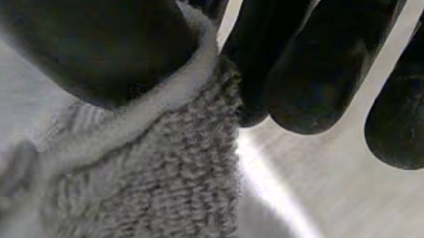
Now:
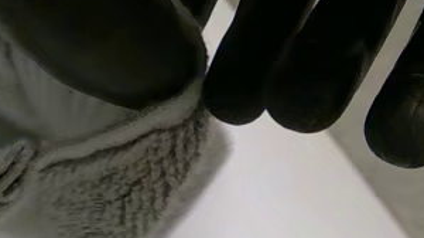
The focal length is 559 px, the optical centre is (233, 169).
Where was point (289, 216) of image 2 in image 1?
out of view
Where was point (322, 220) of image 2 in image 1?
out of view
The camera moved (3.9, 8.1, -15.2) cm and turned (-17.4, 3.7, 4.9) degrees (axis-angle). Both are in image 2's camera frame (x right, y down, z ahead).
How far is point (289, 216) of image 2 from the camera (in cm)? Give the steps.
In image 1: out of view, so can't triangulate
Depth ≈ 53.5 cm
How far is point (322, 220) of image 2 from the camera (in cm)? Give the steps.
In image 1: out of view, so can't triangulate
Depth ≈ 58.3 cm
